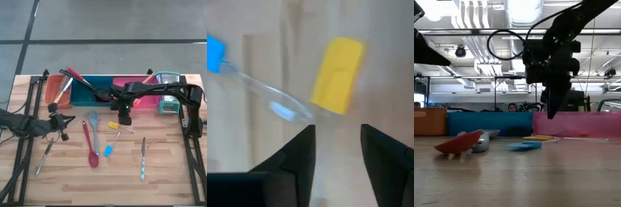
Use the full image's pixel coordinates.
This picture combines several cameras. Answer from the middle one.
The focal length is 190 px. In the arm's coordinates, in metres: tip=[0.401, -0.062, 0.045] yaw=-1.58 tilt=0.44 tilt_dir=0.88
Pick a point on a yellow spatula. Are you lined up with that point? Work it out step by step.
Yellow spatula: pixel (338, 75)
Where the gripper would land: (357, 119)
Offset right in the image ≈ -0.014 m
Offset up in the image ≈ 0.037 m
Image right, in the arm's axes = (cos(yaw), sin(yaw)) = (cos(-1.58), sin(-1.58)) = (-0.009, -1.000)
Image up, in the arm's axes = (-sin(yaw), cos(yaw)) = (1.000, -0.009)
Move = offset right × image right + offset up × image up = -0.014 × (-0.009, -1.000) + 0.037 × (1.000, -0.009) = (0.037, 0.014) m
New position = tip + move = (0.401, -0.062) + (0.037, 0.014) = (0.438, -0.048) m
Distance to move = √(0.037² + 0.014²) = 0.040 m
Lined up (within 0.02 m)? 0.040 ≥ 0.02, so no
